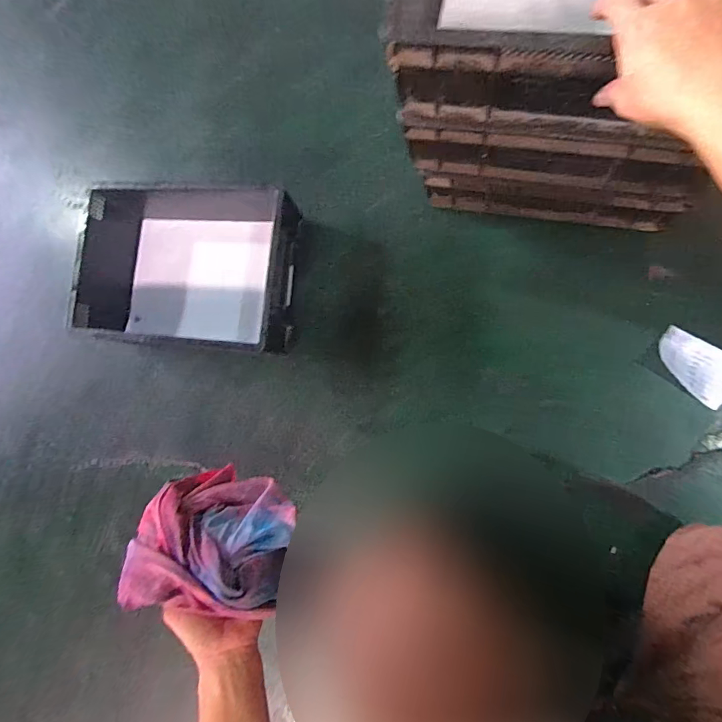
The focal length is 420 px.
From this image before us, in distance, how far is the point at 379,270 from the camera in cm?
68.4

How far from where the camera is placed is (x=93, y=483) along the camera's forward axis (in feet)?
2.509

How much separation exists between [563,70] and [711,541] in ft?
1.657

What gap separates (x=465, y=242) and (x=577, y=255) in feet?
0.554

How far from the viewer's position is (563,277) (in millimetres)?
656

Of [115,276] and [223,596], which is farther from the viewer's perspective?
[115,276]

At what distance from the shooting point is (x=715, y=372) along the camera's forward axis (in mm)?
572

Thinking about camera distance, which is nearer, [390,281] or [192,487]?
[192,487]

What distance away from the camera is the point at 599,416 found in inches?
25.05

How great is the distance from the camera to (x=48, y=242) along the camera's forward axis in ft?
3.084

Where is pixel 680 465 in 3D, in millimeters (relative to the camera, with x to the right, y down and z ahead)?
(441, 144, 585)

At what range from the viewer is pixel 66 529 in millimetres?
772

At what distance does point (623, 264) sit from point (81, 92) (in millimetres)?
1032

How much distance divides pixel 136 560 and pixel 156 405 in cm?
40.8

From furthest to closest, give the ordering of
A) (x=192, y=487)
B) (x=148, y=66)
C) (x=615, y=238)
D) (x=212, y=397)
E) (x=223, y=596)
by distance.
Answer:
(x=148, y=66)
(x=212, y=397)
(x=615, y=238)
(x=192, y=487)
(x=223, y=596)

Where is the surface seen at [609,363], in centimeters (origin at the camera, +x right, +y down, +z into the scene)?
(37.1, 0.4, 63.3)

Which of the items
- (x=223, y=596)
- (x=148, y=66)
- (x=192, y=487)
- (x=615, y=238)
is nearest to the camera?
(x=223, y=596)

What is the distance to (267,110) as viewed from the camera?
75.7 centimetres

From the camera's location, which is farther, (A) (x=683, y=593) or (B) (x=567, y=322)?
(B) (x=567, y=322)

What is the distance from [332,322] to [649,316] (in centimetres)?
46.6

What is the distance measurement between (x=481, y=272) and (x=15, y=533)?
0.946 meters

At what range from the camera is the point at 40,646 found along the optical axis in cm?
79.9

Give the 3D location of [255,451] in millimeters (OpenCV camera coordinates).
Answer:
(-175, 151, 702)
